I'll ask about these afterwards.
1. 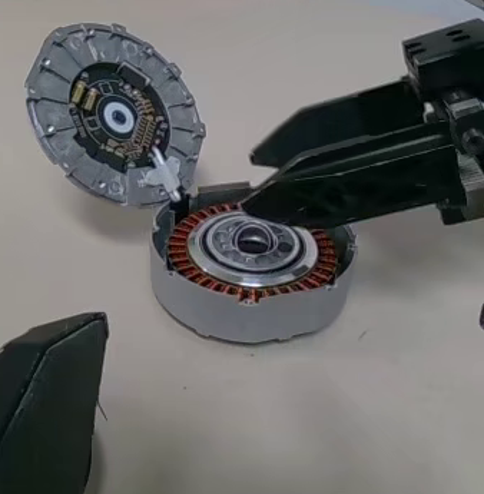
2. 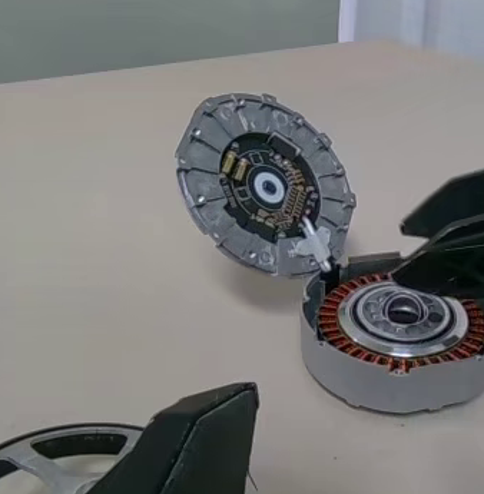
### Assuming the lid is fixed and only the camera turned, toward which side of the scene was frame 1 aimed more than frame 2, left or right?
right

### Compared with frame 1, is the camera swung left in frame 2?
yes

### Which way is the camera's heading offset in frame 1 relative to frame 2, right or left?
right

